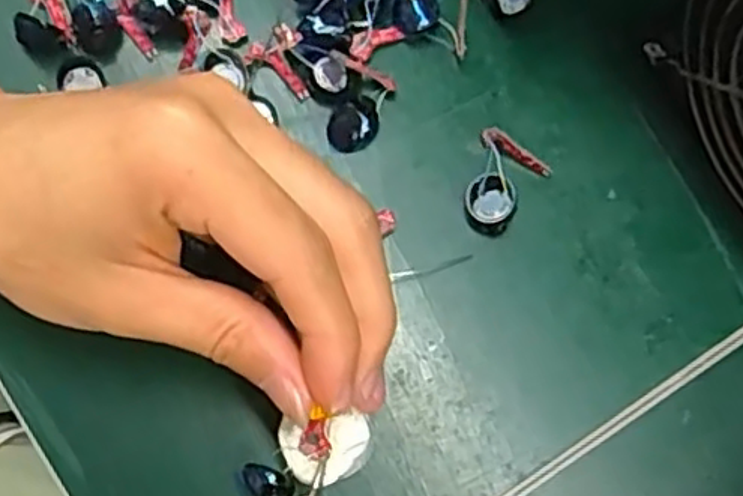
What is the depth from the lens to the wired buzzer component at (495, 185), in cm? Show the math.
Opposite edges: (527, 149), (468, 222)
True size parallel to the image plane ≈ 3.1 cm
Size in the image = √((527 - 468)² + (222 - 149)²) = 94 px
Focal length ≈ 850 px
Depth = focal length · true size / size in the image = 850 · 3.1 / 94 = 28.0 cm
